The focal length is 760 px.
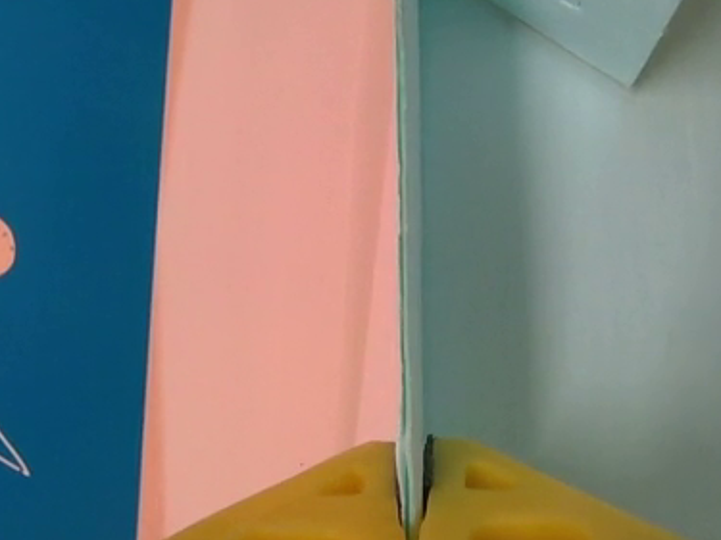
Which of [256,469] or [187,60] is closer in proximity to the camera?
[187,60]

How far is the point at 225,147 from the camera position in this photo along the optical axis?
0.432 metres

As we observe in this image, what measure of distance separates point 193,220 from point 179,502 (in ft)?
0.567

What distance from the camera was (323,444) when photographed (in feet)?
1.611

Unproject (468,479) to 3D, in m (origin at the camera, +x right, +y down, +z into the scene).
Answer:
(0.012, 0.022, 0.083)

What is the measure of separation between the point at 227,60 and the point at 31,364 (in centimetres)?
20.0

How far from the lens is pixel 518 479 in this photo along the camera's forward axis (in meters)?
0.081

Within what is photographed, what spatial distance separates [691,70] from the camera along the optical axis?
10.4 cm

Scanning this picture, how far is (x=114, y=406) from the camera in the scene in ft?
1.476

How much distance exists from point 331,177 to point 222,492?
0.670ft

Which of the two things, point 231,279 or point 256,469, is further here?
point 256,469

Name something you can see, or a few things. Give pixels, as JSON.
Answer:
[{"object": "paper box", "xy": [712, 279]}]

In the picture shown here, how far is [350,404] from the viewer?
0.489 m

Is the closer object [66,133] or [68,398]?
[66,133]

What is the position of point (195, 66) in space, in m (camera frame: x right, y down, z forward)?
(-0.092, -0.113, 0.417)

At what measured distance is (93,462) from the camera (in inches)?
17.88

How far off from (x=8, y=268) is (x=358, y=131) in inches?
8.14

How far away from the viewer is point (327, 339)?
475 millimetres
